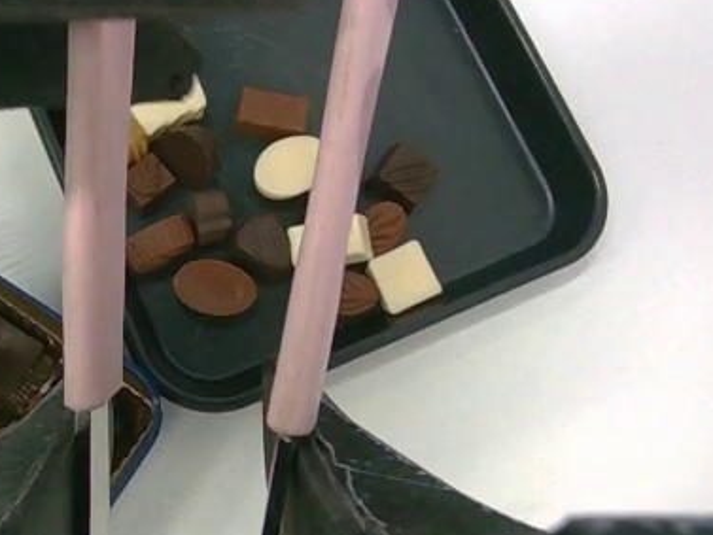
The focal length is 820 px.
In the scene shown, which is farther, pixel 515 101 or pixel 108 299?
pixel 515 101

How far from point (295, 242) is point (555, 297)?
5.28 inches

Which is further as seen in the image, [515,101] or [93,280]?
[515,101]

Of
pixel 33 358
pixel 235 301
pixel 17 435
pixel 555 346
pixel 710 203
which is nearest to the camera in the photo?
pixel 17 435

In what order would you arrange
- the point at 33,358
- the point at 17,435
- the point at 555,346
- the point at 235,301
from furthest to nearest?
the point at 555,346 > the point at 235,301 > the point at 33,358 > the point at 17,435

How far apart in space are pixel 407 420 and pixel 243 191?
132 mm

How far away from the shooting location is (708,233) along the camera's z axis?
18.07 inches

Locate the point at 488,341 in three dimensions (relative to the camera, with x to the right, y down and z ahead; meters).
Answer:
(0.061, 0.036, 0.410)

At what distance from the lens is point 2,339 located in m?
0.320

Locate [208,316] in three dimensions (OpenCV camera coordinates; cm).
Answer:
(-6.8, 2.3, 37.0)

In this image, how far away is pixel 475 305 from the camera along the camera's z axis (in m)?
0.412

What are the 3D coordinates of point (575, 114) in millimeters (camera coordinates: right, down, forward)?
(110, -79, 455)

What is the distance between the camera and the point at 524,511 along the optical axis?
0.395 m

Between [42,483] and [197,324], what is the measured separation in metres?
0.290

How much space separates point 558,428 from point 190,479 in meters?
0.176

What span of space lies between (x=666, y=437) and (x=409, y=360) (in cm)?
13.0

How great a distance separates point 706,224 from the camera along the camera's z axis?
0.460 meters

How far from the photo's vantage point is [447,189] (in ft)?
1.386

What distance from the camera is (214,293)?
35.9 centimetres

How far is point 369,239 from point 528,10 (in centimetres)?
16.9

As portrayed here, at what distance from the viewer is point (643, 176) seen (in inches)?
17.99

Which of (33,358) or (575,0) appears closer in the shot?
(33,358)

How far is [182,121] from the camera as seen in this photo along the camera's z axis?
0.379m
